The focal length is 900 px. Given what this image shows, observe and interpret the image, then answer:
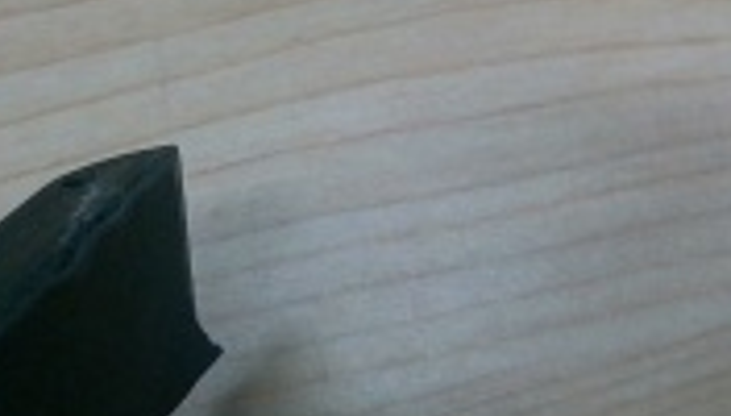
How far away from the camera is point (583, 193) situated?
4.44 inches

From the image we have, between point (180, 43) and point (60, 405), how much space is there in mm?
75

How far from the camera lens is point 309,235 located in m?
0.118

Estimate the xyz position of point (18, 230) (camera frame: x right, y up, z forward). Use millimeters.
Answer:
(-28, -2, 78)

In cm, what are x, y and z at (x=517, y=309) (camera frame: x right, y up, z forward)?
(1.9, -1.2, 10.8)

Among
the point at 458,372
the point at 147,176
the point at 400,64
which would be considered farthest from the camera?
the point at 400,64

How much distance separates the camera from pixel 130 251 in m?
0.082

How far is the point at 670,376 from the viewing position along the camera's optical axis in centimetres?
10.1

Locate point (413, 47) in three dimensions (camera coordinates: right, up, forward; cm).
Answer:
(0.7, 2.3, 12.8)

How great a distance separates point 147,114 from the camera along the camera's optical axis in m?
0.132

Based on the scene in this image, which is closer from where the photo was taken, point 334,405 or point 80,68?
point 334,405

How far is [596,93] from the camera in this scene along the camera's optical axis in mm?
119

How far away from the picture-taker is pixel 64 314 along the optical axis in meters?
0.072

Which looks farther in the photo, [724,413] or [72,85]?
[72,85]

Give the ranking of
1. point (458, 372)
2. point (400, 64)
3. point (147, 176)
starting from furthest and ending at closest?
1. point (400, 64)
2. point (458, 372)
3. point (147, 176)

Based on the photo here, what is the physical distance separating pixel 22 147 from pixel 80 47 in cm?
1.7

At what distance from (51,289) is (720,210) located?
7.7 cm

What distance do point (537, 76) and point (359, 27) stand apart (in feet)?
0.090

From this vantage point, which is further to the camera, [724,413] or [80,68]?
[80,68]

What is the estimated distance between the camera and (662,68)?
0.118 metres

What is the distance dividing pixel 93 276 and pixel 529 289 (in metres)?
0.053

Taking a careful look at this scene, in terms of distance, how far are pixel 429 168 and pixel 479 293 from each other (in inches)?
0.74

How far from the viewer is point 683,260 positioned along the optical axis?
0.349 feet
